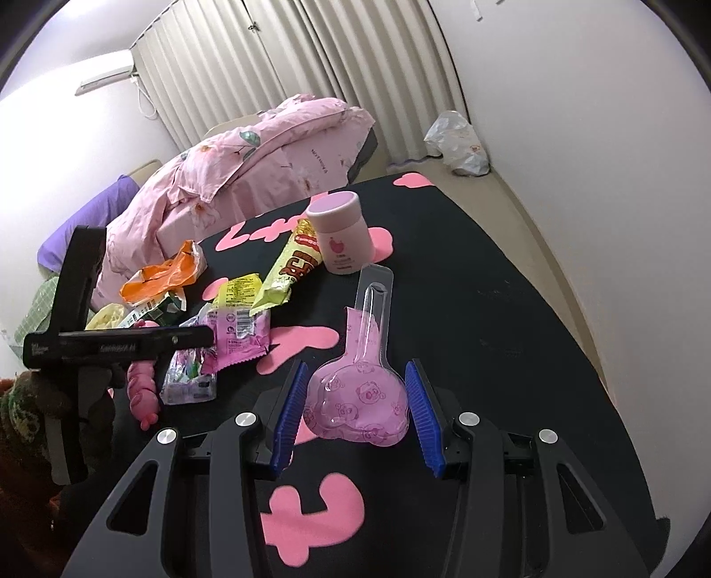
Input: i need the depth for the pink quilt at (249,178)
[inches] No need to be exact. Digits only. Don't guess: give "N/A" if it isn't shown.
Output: 21
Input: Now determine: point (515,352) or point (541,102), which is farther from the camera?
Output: point (541,102)
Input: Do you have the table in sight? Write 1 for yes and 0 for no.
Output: 1
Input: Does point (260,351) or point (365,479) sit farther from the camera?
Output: point (260,351)
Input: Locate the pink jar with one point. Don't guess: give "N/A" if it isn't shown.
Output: (340,231)
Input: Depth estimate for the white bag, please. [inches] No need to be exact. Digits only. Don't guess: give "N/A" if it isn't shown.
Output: 54
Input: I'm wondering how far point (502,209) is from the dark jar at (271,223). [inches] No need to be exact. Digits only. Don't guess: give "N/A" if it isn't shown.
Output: N/A
